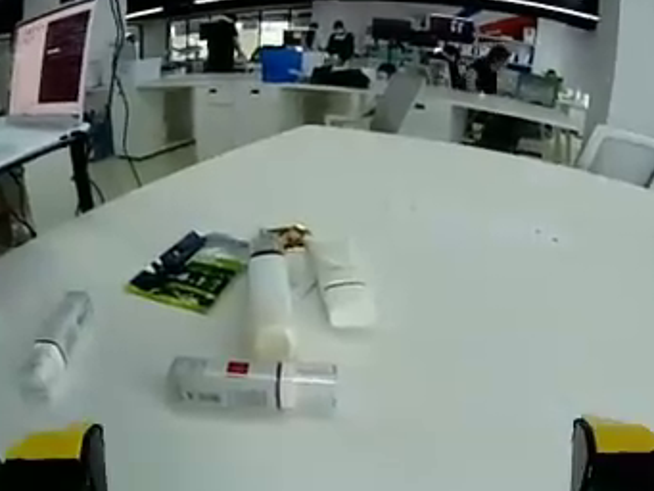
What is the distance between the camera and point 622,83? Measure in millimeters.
Estimated at 2006 millimeters.
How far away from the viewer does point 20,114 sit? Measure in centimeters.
About 66.8 centimeters.
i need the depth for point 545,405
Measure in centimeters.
Looks like 27.4 centimeters.
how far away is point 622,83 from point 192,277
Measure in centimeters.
I get 285.3 centimeters.
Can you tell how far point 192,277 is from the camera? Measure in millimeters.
The depth is 432 millimeters.
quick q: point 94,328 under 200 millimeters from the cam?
Nope
